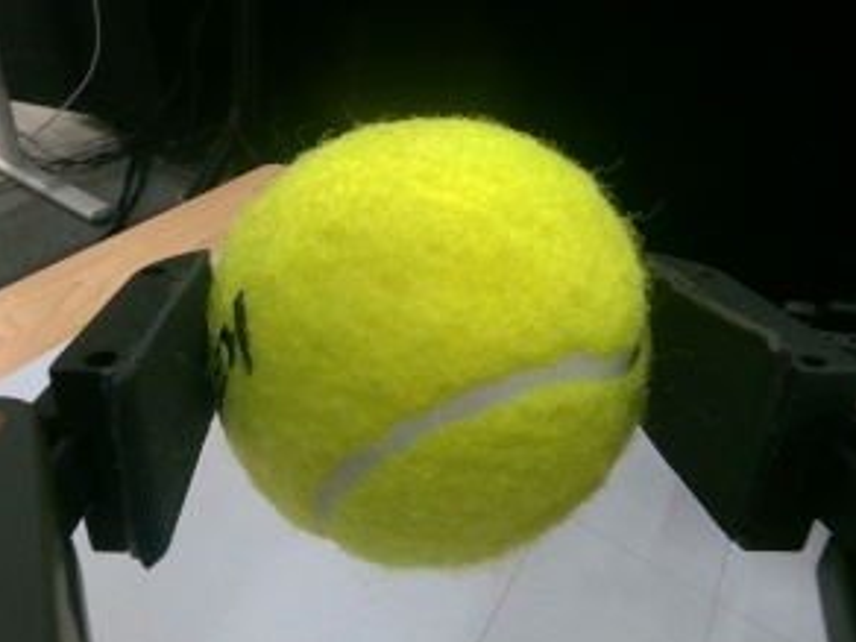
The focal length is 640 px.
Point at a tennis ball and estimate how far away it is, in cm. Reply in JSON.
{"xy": [429, 306], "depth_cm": 7.7}
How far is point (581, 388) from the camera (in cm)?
8.1
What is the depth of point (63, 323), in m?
0.44
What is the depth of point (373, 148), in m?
0.09
